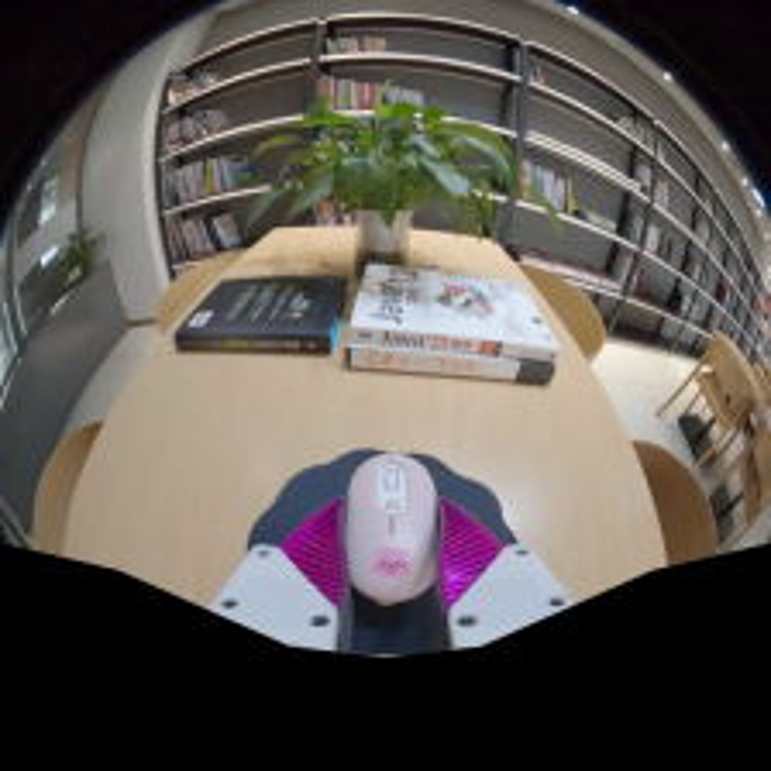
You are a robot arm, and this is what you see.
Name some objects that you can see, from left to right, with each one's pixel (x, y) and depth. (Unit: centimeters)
1. wooden chair: [191, 287], 64.2 cm
2. white book: [228, 232], 165.0 cm
3. black book: [294, 311], 40.0 cm
4. white book: [373, 359], 35.3 cm
5. white book: [400, 308], 37.5 cm
6. wooden chair: [569, 304], 67.8 cm

